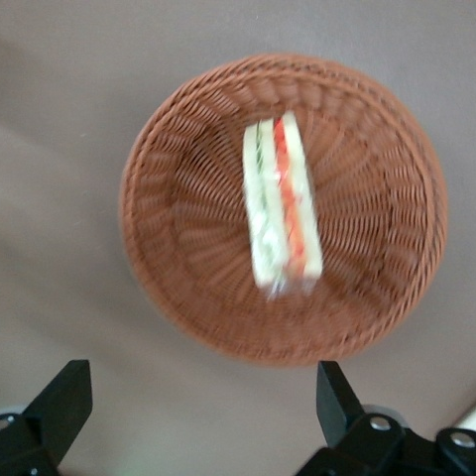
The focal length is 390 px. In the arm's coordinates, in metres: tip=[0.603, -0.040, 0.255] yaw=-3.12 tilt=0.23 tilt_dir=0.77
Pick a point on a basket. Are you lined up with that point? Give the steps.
Basket: pixel (377, 178)
Spot straight below the gripper: (263, 217)
Error right in the picture ≈ 0.108 m
Error up in the picture ≈ 0.044 m
Picture right, in the arm's axes = (cos(yaw), sin(yaw)) = (cos(-3.12), sin(-3.12)) = (-1.000, -0.022)
Picture up, in the arm's axes = (-sin(yaw), cos(yaw)) = (0.022, -1.000)
Move = error right · picture right + error up · picture up = 0.108 · (-1.000, -0.022) + 0.044 · (0.022, -1.000) = (-0.107, -0.046) m
Target = tip + move = (0.603, -0.040) + (-0.107, -0.046) = (0.496, -0.086) m
Length of the move = √((-0.107)² + (-0.046)²) = 0.116 m
Lined up (within 0.02 m)? 0.116 ≥ 0.02, so no
